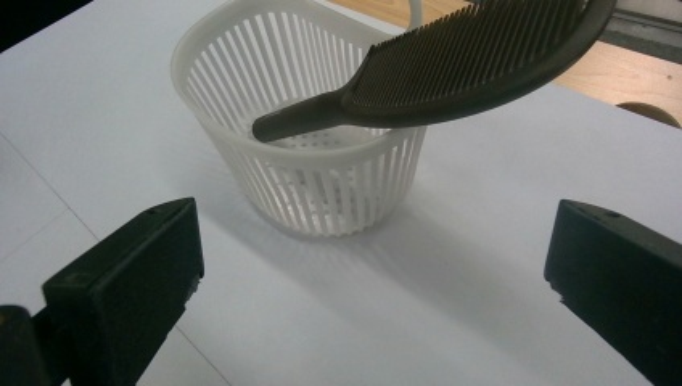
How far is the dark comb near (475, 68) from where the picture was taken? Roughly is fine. 0.11 metres
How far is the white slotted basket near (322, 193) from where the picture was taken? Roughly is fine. 0.17 metres
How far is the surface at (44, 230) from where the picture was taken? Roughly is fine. 0.25 metres
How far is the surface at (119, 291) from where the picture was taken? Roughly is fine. 0.06 metres
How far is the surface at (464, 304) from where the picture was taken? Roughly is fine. 0.19 metres
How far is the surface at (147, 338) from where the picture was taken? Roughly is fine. 0.07 metres
